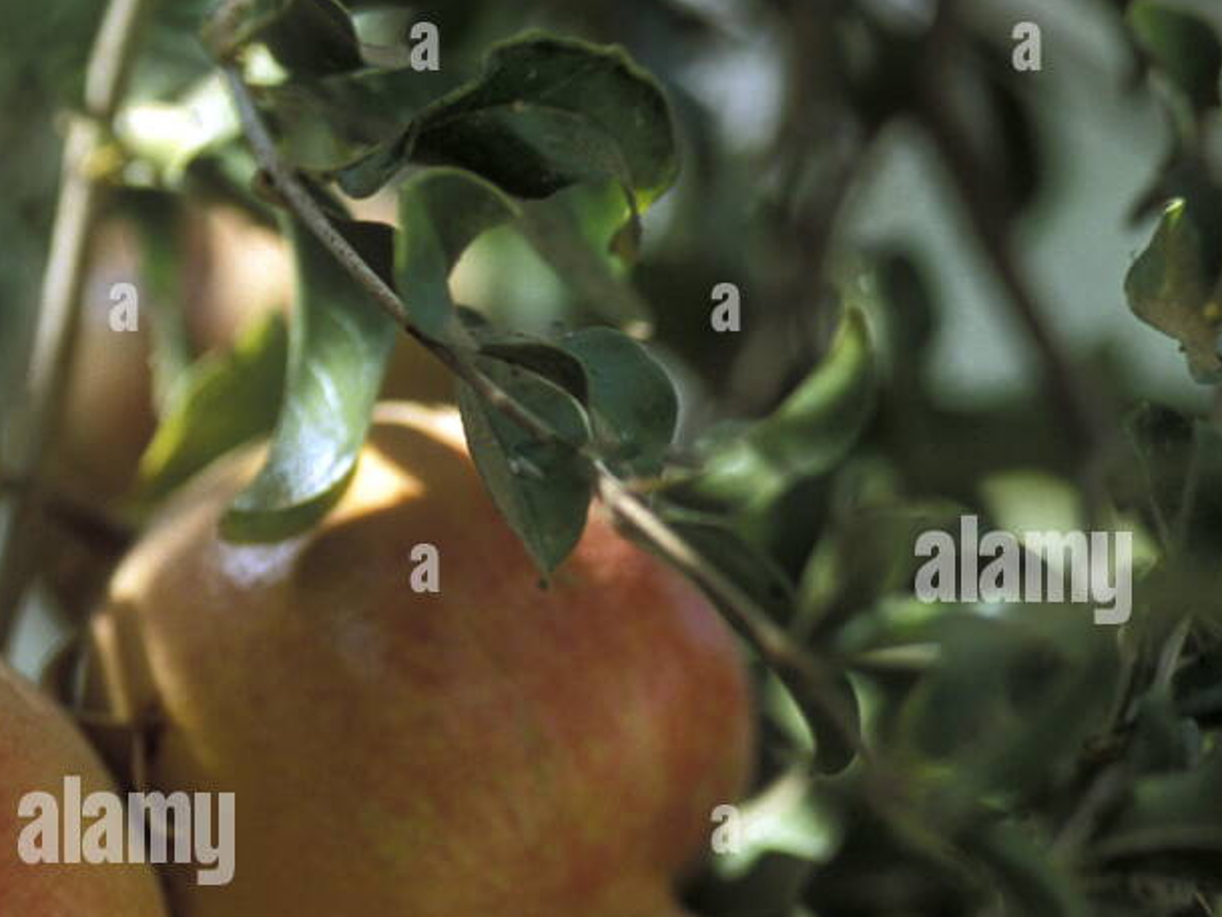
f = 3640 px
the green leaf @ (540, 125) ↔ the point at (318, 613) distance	6.1 centimeters.
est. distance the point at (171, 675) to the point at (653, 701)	5.7 centimeters.
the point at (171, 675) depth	43.4 centimeters.
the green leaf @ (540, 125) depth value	40.2 centimeters.
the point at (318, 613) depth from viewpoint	42.5 centimeters.
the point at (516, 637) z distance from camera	42.5 centimeters.
